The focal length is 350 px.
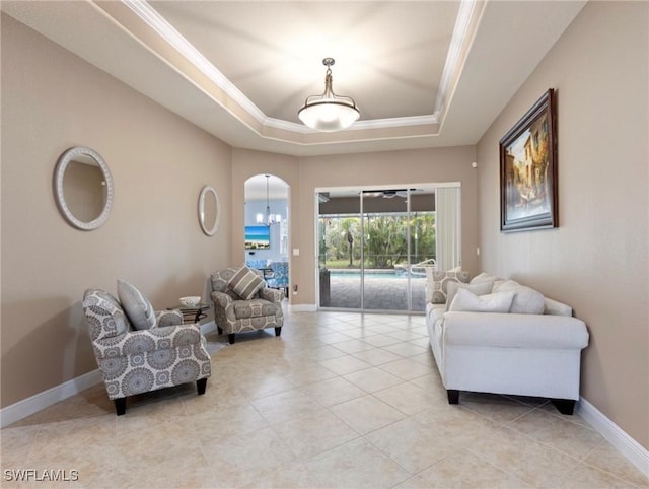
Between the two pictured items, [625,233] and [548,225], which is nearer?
[625,233]

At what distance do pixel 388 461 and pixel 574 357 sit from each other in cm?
155

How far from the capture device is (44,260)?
279cm

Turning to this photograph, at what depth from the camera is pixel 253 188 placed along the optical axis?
10539 mm

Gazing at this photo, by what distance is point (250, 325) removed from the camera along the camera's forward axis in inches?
185

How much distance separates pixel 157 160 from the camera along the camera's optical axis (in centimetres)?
413

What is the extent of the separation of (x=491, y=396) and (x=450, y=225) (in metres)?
3.64

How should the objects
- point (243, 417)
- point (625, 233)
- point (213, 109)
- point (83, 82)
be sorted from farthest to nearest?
point (213, 109) → point (83, 82) → point (243, 417) → point (625, 233)

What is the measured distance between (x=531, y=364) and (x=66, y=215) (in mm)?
3892

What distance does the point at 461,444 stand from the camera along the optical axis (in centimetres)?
221

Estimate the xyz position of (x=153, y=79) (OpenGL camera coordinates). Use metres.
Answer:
(-1.72, 1.66, -3.51)

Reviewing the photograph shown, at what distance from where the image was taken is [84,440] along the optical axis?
7.55 ft

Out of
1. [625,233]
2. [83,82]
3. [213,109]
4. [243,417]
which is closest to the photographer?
[625,233]

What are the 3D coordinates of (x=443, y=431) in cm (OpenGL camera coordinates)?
(81, -127, -237)

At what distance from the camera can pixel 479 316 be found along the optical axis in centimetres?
265

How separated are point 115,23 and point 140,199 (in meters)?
1.73

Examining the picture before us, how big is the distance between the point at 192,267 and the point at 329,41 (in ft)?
10.8

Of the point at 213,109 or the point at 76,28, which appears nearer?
the point at 76,28

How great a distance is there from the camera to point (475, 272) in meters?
5.89

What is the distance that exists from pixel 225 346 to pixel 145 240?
63.9 inches

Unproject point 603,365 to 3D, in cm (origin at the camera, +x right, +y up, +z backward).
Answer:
(186, -81, -231)

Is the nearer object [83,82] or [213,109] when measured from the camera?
[83,82]

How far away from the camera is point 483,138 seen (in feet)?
17.7
